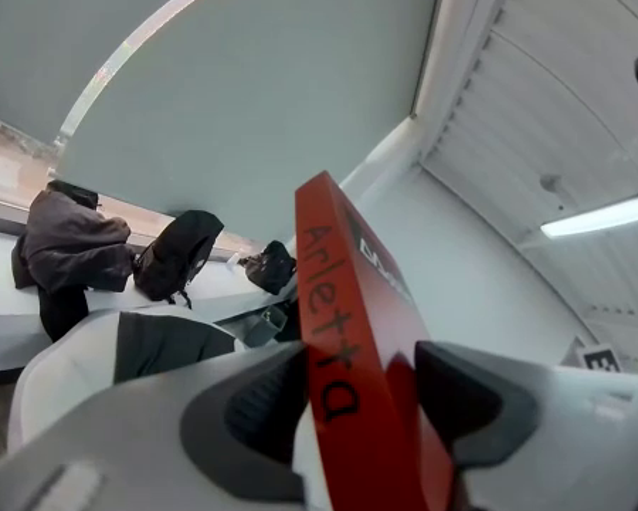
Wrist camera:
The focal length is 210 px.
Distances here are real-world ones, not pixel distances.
### How far does the spot at x=407, y=127 sit from the spot at x=451, y=176? Tell me briefly.
Straight line: 1.23 m.

### How far away does the spot at x=451, y=176 sit from the point where this was shot? Tell me briefly.
Maybe 2.58 m.

### Give me the depth of the spot at x=308, y=56. Answer in a sentence.
That's 0.69 m.

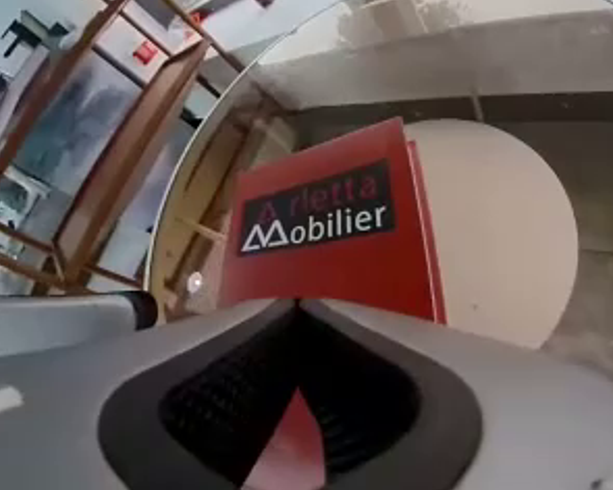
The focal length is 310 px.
### How far does the spot at x=113, y=30 sit from the spot at x=356, y=63? Tell me briefly.
Straight line: 1.11 m.

### How far away does the spot at x=165, y=256 sit from the point where this was shot? Tell me briefly.
Maybe 0.44 m.

### Give me the depth of the spot at x=152, y=94. Answer in a sentence.
That's 0.73 m.

